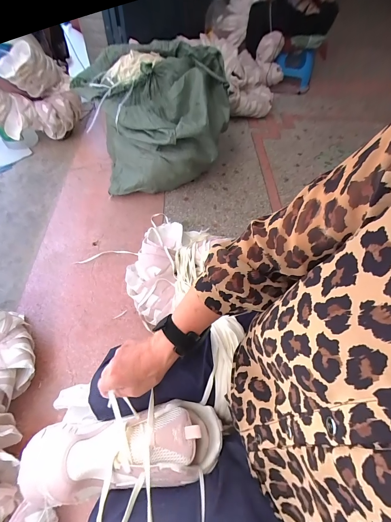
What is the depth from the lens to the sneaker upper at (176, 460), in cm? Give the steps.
Edge pixels: (18, 474), (222, 436)
True size parallel to the image plane ≈ 31.1 cm
Size in pixels = √((222 − 18)² + (474 − 436)²) = 208 px
Focal length ≈ 250 px
Distance = focal length × true size / size in pixels = 250 × 31.1 / 208 = 37.4 cm
